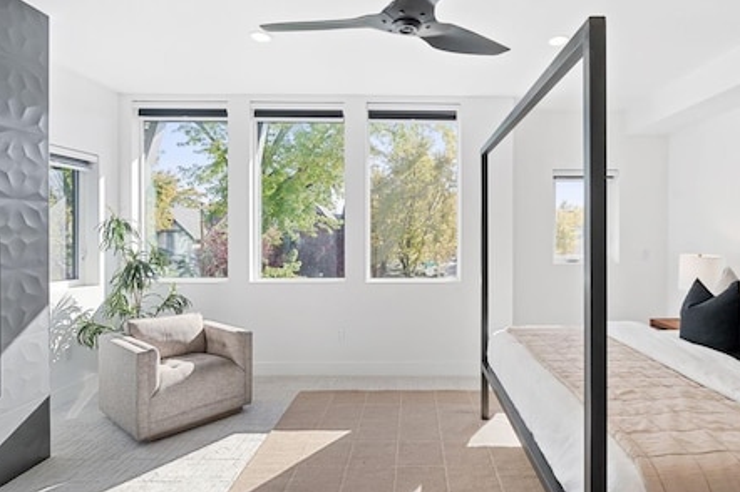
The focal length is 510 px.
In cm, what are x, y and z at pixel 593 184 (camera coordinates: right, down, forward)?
(63, -17, 137)

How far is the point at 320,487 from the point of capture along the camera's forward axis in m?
2.70

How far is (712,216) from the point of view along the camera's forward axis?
3975 mm

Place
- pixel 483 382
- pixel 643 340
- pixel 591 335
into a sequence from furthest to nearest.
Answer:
1. pixel 483 382
2. pixel 643 340
3. pixel 591 335

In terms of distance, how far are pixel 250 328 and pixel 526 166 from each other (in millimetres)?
3023

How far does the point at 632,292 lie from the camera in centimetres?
487

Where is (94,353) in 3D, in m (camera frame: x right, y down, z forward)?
(-2.27, 0.89, 4.55)

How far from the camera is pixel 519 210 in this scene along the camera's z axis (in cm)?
486

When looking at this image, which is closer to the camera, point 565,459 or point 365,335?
point 565,459

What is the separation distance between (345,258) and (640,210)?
2943 mm

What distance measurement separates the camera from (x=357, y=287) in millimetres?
4713

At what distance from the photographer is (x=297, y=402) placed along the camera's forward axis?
3.98 metres

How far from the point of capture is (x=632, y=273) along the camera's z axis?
16.0 ft

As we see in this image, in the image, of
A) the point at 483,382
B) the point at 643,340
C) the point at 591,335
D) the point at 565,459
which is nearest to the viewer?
the point at 591,335

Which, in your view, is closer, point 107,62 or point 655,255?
point 107,62

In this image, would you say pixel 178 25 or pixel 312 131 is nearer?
pixel 178 25

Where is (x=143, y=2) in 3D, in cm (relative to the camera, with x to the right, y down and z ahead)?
(-120, -130, 279)

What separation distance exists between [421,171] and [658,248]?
8.17 ft

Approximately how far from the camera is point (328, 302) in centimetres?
473

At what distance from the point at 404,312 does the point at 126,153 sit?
2.87m

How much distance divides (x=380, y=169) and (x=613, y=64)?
2.19 meters

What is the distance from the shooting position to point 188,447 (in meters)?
3.23

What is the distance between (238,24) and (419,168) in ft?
7.28
